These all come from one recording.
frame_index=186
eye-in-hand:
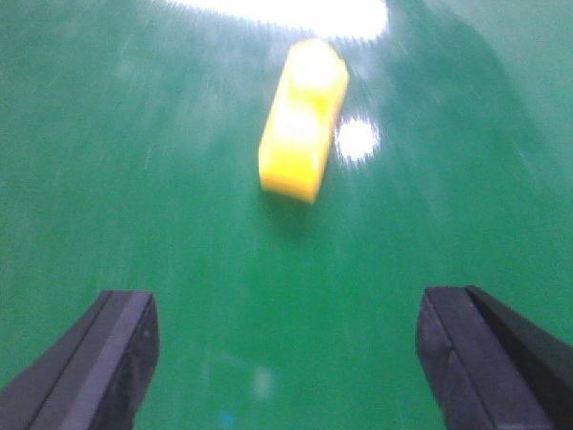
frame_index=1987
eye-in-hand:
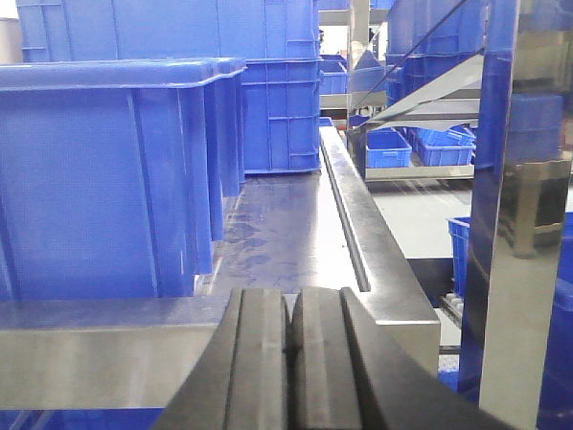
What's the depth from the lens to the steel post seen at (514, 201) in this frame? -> 278 millimetres
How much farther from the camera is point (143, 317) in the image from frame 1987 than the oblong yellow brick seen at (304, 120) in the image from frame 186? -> 81 millimetres
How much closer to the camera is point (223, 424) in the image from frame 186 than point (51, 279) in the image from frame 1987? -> 95 millimetres
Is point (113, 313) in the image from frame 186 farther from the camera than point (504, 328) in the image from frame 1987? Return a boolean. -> false
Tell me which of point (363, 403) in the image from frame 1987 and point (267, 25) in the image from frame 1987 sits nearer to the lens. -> point (363, 403) in the image from frame 1987
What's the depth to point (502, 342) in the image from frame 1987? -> 293 millimetres
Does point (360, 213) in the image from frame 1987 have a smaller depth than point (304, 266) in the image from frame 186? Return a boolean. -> false
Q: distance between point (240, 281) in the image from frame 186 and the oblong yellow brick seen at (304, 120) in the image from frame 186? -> 92 millimetres
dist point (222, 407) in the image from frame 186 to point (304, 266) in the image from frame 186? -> 81 millimetres
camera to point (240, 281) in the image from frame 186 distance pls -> 255 millimetres
